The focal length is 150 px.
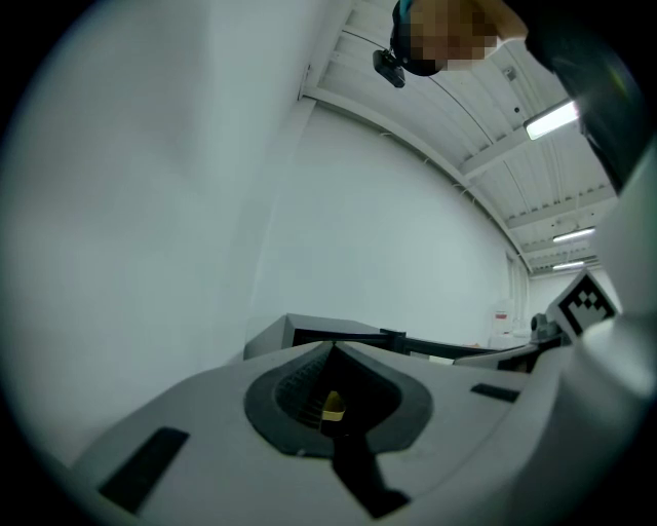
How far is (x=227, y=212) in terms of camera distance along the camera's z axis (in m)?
0.532

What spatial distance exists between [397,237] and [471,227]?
1.470 meters

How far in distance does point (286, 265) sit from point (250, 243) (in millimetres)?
203

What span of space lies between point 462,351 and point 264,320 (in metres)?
0.777

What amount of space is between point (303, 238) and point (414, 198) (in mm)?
1052

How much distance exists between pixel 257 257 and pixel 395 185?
3.834 feet

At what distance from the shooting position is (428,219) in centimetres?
122.7

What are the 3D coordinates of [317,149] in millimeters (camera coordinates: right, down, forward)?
(-89, -801, 944)

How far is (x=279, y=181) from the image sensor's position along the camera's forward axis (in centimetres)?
78.2

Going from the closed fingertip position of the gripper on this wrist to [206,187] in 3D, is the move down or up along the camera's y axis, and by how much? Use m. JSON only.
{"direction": "up", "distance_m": 0.281}

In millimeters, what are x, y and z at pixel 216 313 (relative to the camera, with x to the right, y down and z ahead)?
(-482, 213, 550)

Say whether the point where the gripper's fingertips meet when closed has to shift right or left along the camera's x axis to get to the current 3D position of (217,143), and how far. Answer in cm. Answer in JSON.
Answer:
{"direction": "left", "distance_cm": 34.9}

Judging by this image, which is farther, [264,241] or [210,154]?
[264,241]

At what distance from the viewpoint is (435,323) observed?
107.7cm

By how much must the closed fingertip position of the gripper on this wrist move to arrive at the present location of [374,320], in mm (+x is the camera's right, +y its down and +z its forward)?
(256, 289, 776)

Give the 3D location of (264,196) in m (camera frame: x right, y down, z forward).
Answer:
(-0.346, -0.350, 0.740)

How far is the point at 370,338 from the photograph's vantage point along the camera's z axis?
0.493 metres

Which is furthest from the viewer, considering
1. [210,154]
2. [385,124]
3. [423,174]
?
[423,174]

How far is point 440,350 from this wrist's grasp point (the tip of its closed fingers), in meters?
0.469

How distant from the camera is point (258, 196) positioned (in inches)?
28.59

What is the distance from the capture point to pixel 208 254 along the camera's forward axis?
45.9 centimetres

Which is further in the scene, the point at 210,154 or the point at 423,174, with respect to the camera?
the point at 423,174

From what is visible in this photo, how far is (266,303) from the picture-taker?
0.696 m

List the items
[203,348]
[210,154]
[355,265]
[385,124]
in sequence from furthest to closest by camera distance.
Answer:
[385,124] → [355,265] → [203,348] → [210,154]

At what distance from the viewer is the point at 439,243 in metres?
1.232

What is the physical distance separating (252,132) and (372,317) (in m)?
1.142

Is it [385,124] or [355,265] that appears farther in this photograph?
[385,124]
